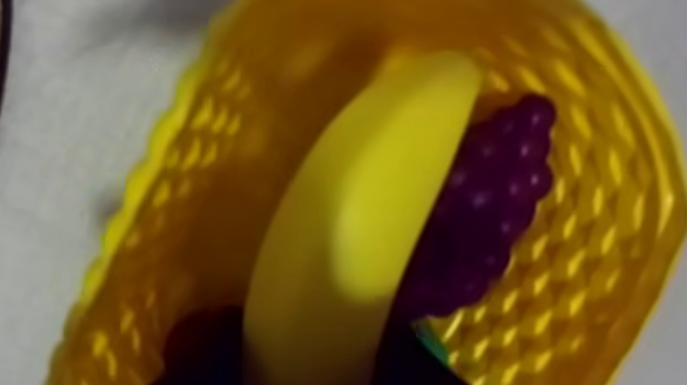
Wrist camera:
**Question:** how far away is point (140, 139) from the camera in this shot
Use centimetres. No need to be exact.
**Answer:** 21

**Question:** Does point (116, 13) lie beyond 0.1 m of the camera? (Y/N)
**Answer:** Y

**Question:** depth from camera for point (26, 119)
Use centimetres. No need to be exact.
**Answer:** 20

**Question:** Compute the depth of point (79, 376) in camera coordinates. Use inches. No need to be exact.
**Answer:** 5

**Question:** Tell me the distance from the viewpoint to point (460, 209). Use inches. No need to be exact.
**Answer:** 8

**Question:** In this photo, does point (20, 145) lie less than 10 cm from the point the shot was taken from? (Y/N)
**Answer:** N

